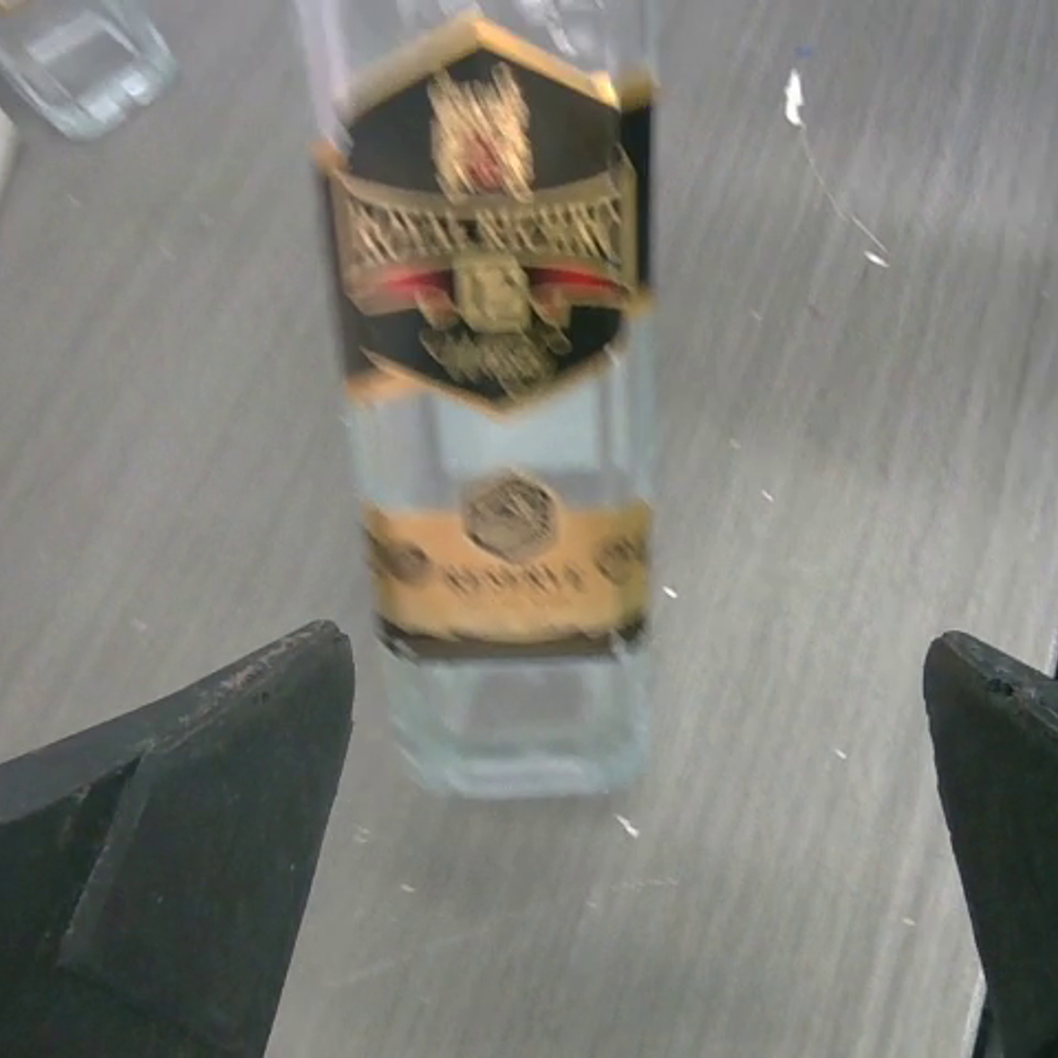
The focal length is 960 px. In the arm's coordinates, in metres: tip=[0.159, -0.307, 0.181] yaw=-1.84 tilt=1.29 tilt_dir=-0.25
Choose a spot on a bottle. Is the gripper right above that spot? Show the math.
Bottle: at (479, 98)
Going straight down, the gripper lands at: (678, 805)
Gap right in the picture ≈ -0.029 m
Gap up in the picture ≈ 0.100 m
Picture right, in the arm's axes = (cos(yaw), sin(yaw)) = (cos(-1.84), sin(-1.84)) = (-0.266, -0.964)
Picture up, in the arm's axes = (-sin(yaw), cos(yaw)) = (0.964, -0.266)
Move = gap right × picture right + gap up × picture up = -0.029 × (-0.266, -0.964) + 0.100 × (0.964, -0.266) = (0.104, 0.001) m
New position = tip + move = (0.159, -0.307) + (0.104, 0.001) = (0.263, -0.306) m
Distance to move = √(0.104² + 0.001²) = 0.104 m
Lined up (within 0.02 m)? 0.104 ≥ 0.02, so no
